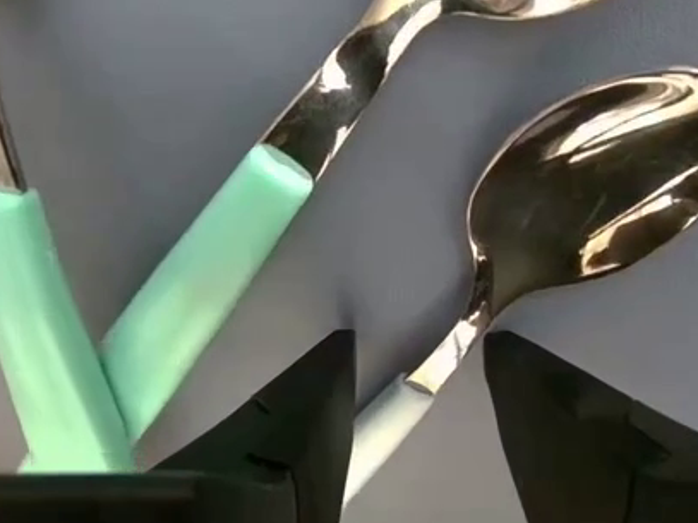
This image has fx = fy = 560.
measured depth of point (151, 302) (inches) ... 3.9
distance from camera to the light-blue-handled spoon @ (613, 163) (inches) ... 3.2
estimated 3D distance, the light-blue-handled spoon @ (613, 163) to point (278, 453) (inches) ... 2.4
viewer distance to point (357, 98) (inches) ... 3.3
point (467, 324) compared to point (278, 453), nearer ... point (278, 453)
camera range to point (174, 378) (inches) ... 4.2
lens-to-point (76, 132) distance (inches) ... 3.9
